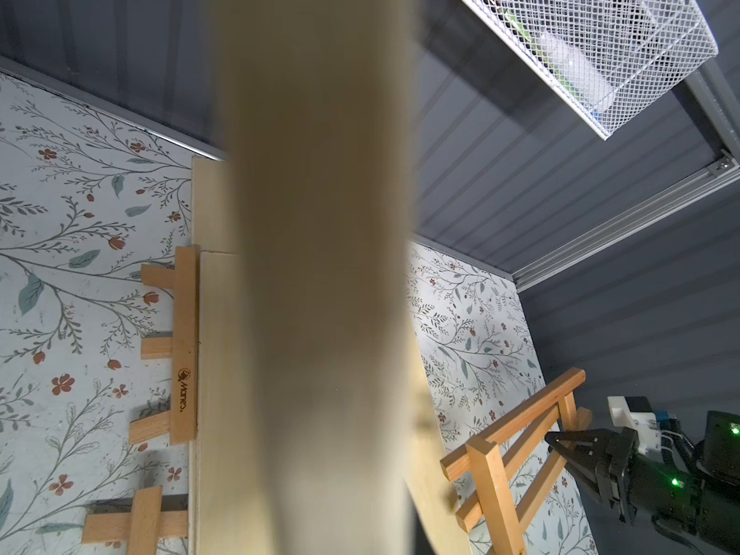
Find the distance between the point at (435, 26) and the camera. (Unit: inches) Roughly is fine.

15

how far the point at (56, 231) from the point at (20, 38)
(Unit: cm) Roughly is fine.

26

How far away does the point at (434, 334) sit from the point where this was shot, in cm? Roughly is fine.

58

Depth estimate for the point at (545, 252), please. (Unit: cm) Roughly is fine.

81

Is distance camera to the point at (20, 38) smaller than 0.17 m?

No

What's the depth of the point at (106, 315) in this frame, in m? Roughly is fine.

0.32

